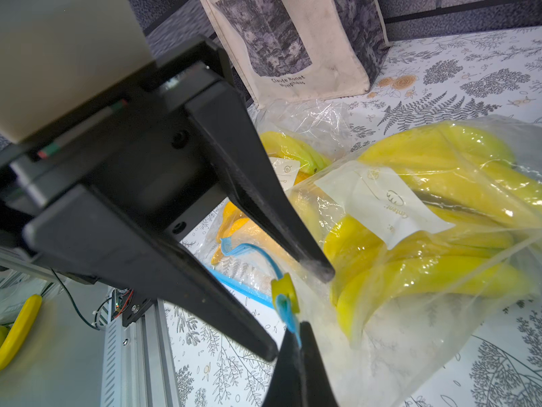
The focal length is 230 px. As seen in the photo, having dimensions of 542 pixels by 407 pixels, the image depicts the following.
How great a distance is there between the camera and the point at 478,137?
0.614ft

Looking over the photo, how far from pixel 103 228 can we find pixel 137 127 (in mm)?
31

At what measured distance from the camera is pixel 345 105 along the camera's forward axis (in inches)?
18.06

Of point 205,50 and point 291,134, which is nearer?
point 205,50

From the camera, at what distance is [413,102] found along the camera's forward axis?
358 millimetres

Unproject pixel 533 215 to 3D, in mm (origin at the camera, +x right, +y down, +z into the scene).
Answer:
(187, 8, 142)

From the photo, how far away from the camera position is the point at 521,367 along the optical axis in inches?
5.83

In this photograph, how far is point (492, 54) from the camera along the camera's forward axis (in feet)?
1.060

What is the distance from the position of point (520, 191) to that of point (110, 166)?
0.819 ft

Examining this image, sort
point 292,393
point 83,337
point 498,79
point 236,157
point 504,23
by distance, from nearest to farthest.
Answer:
1. point 292,393
2. point 236,157
3. point 498,79
4. point 504,23
5. point 83,337

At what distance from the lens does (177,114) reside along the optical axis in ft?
0.274

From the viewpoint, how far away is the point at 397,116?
1.183 feet

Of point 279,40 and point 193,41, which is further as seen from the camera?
point 279,40

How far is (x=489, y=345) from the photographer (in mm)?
163

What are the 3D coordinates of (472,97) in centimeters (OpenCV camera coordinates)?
(29.1, -14.2, 29.9)

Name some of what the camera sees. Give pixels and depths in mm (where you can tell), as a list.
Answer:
- blue zip strip (289,316): 89 mm
- zip-top bag (460,289)
- banana (460,161): 177 mm
- yellow slider (284,287)

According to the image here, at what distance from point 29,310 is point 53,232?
2.675 ft

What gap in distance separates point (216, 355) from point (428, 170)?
0.317m
